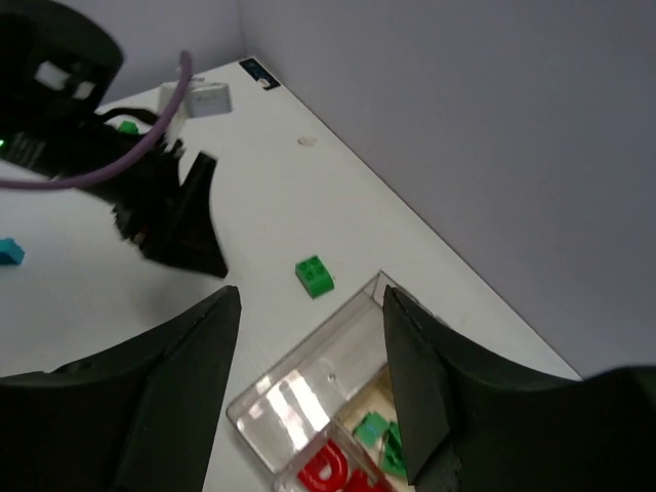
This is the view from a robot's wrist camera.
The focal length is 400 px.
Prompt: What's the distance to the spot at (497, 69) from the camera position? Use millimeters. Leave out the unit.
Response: 389

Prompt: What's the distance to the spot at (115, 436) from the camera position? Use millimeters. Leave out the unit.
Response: 63

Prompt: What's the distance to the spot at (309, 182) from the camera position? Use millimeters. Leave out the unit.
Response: 622

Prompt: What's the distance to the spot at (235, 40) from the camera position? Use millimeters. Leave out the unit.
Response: 802

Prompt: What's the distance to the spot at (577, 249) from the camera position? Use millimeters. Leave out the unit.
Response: 407

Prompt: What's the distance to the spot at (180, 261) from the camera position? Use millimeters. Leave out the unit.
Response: 351

